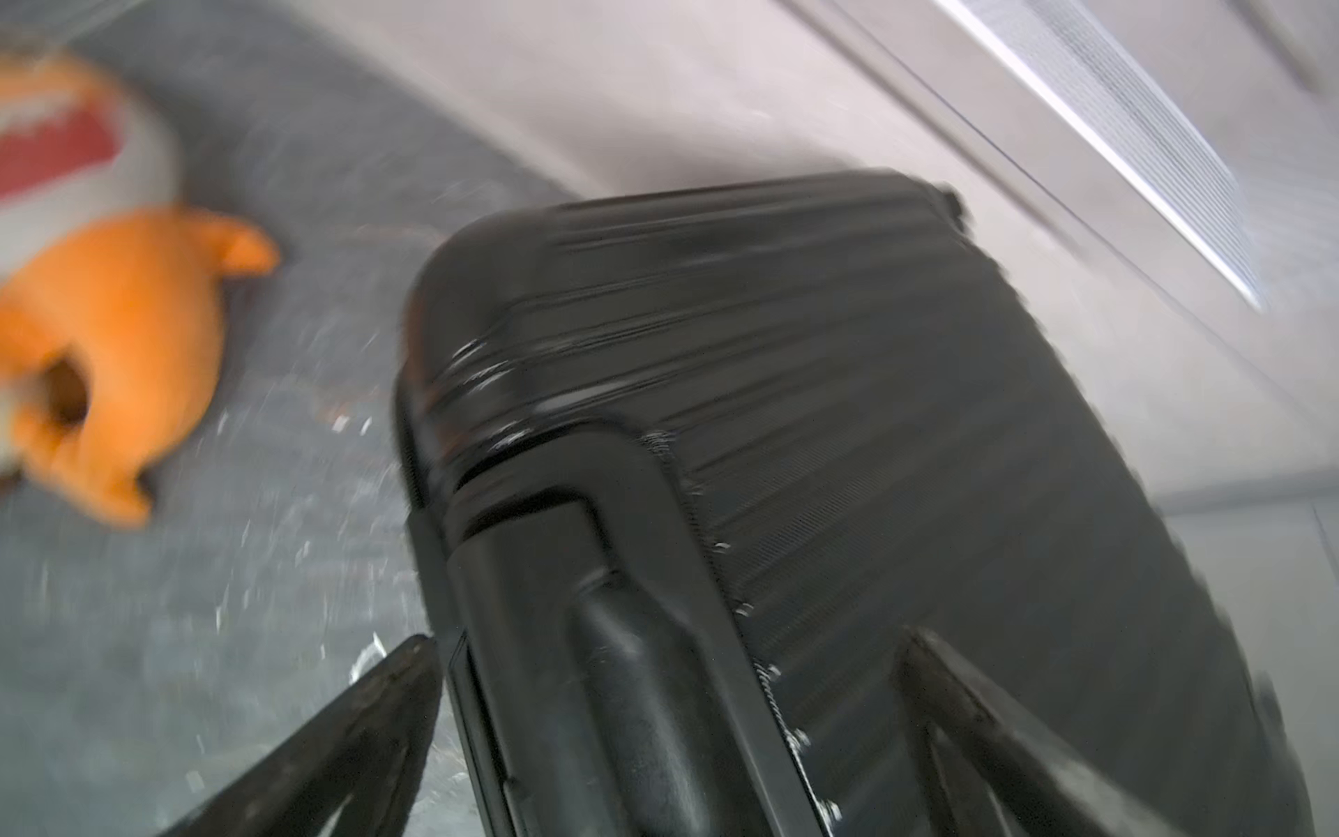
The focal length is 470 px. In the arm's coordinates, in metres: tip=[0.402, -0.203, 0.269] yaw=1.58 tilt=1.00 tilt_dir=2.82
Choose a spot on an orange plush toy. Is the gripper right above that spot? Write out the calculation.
Orange plush toy: at (114, 263)
Spot straight below the gripper: (595, 663)
Error right in the picture ≈ -0.215 m
Error up in the picture ≈ 0.166 m
Picture right, in the arm's axes = (cos(yaw), sin(yaw)) = (cos(1.58), sin(1.58)) = (-0.009, 1.000)
Picture up, in the arm's axes = (-sin(yaw), cos(yaw)) = (-1.000, -0.009)
Move = error right × picture right + error up × picture up = -0.215 × (-0.009, 1.000) + 0.166 × (-1.000, -0.009) = (-0.164, -0.216) m
New position = tip + move = (0.402, -0.203) + (-0.164, -0.216) = (0.238, -0.419) m
Distance to move = √((-0.164)² + (-0.216)²) = 0.271 m
Lined up (within 0.02 m)? 0.271 ≥ 0.02, so no
